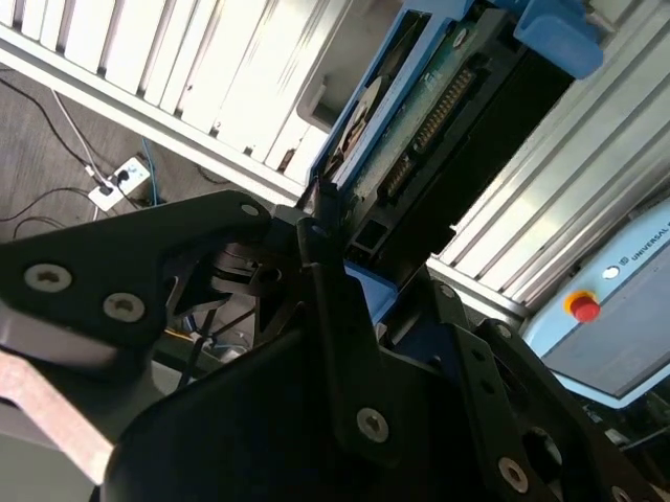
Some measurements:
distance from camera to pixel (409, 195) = 12 centimeters
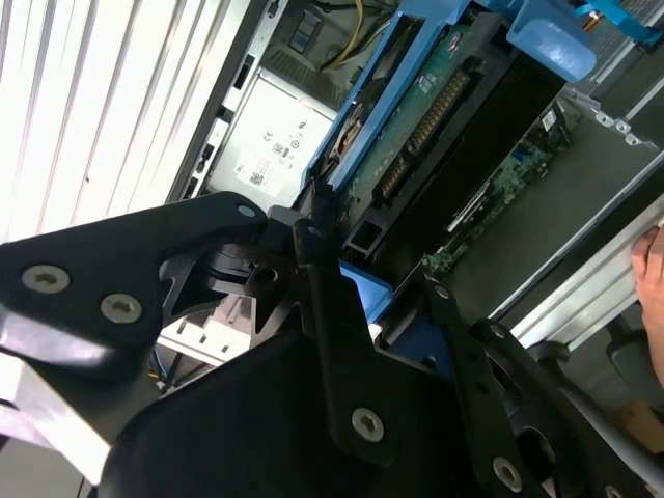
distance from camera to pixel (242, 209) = 11 centimeters
